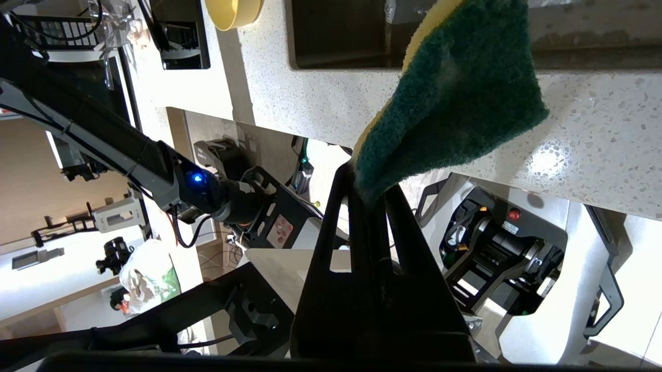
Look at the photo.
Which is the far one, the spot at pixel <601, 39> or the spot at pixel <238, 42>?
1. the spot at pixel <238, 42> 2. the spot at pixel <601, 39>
1
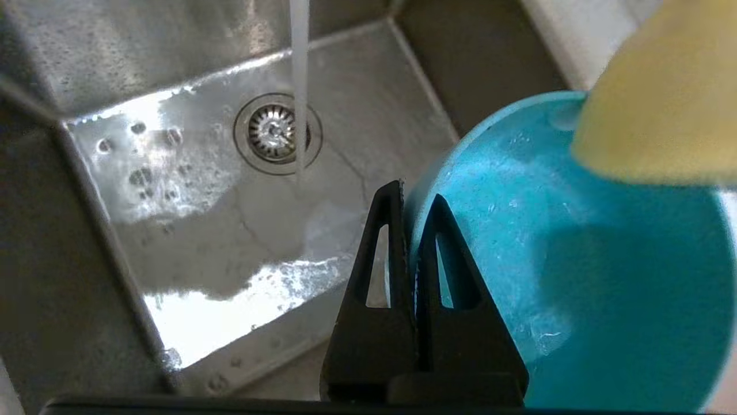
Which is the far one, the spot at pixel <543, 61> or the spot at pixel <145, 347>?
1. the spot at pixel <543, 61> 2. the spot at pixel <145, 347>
2
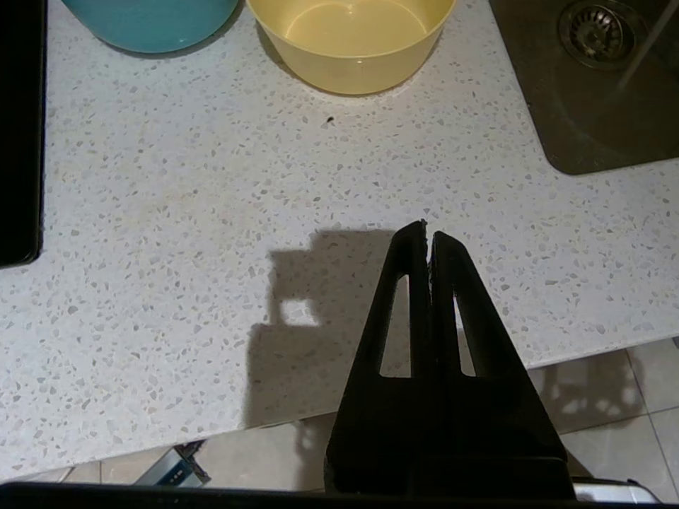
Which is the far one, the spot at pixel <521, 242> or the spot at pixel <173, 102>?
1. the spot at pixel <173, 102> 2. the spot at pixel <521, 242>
1
